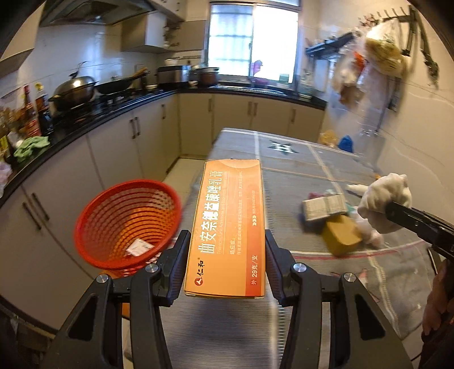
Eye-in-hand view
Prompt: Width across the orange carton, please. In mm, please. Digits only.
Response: 45

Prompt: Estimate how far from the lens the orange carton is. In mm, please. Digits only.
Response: 93

